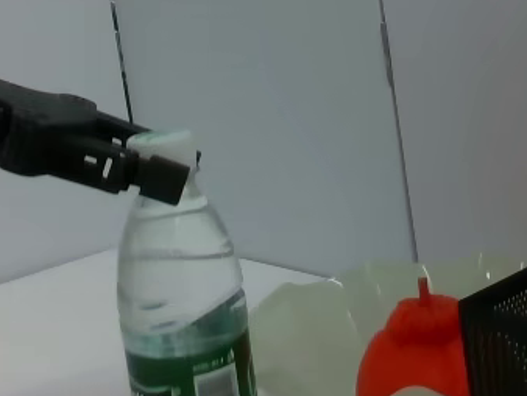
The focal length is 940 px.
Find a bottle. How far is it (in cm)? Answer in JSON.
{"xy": [181, 298], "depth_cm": 44.3}
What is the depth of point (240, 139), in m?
0.88
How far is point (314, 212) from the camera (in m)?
0.81
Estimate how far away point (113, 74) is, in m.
1.03
